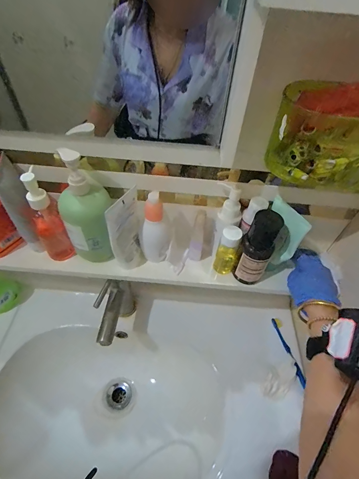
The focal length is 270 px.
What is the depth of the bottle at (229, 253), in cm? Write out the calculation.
Edge pixels: (235, 225), (221, 274)
Real size ~ 8.5 cm
Apparent size = sqrt((235 - 221)**2 + (274 - 225)**2) = 51 px
Depth = focal length * real size / apparent size = 270 * 8.5 / 51 = 45.0 cm
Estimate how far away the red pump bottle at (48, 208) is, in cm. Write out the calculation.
Edge pixels: (28, 169), (64, 260)
Real size ~ 15.5 cm
Apparent size = sqrt((64 - 28)**2 + (260 - 169)**2) = 98 px
Depth = focal length * real size / apparent size = 270 * 15.5 / 98 = 42.7 cm
